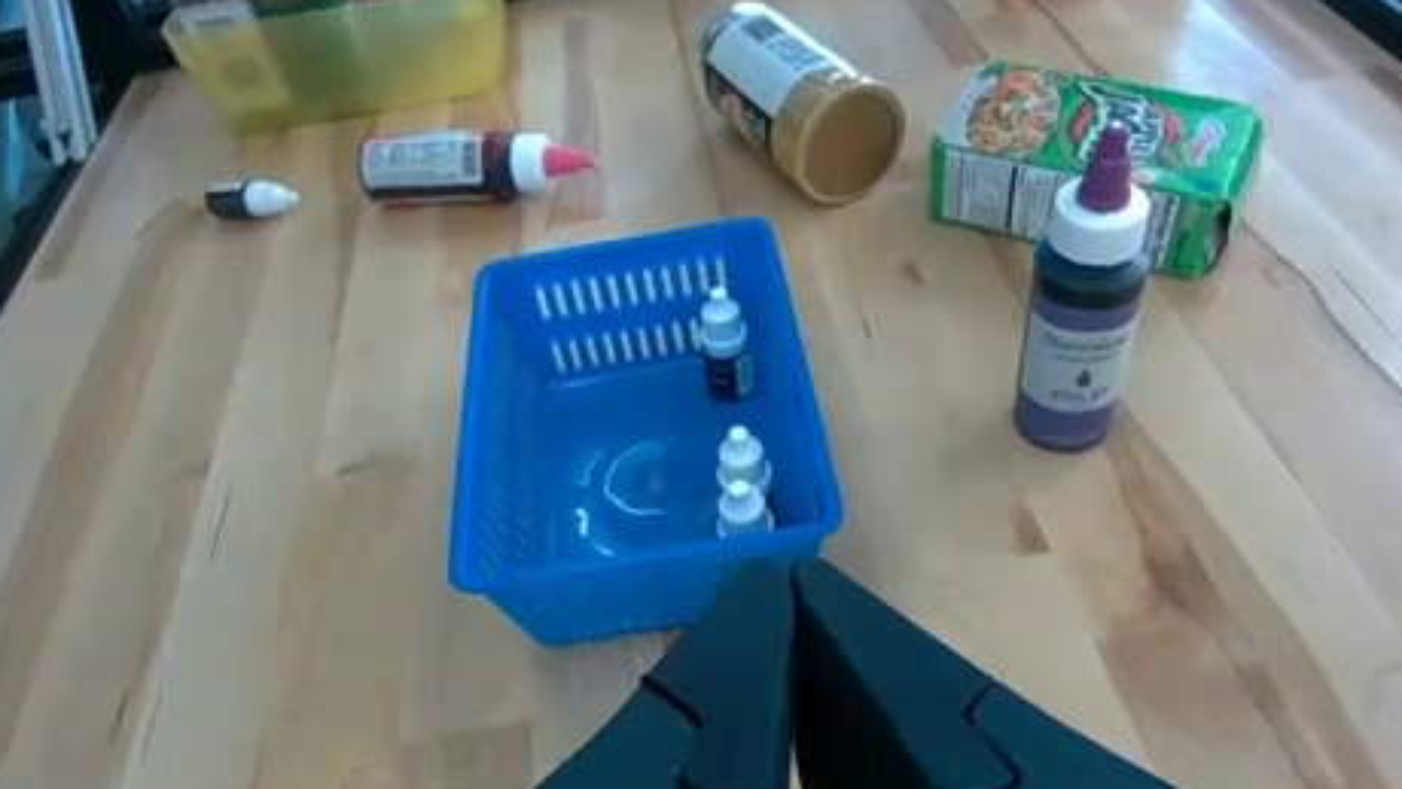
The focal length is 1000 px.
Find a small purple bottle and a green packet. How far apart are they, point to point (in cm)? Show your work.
Small purple bottle: at (1092, 266), depth ≈ 29.8 cm
Green packet: at (1025, 117), depth ≈ 42.7 cm
Difference in the image plane ≈ 8.9 cm
Depth difference = 42.7 - 29.8 = 12.9 cm
Total distance = √(difference in the image plane² + depth difference²) = √(8.9² + 12.9²) = 15.7 cm
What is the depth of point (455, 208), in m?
0.52
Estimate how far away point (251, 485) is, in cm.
39.6
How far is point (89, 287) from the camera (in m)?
0.51
